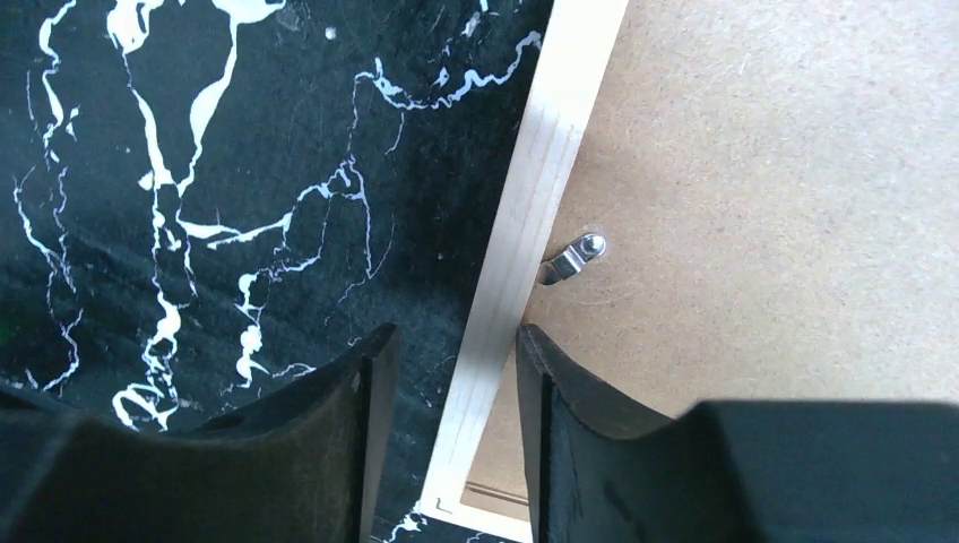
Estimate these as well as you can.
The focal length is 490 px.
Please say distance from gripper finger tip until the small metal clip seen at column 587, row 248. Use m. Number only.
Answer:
0.05
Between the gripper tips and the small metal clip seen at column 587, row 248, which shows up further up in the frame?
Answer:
the small metal clip seen at column 587, row 248
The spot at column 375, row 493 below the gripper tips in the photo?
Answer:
yes
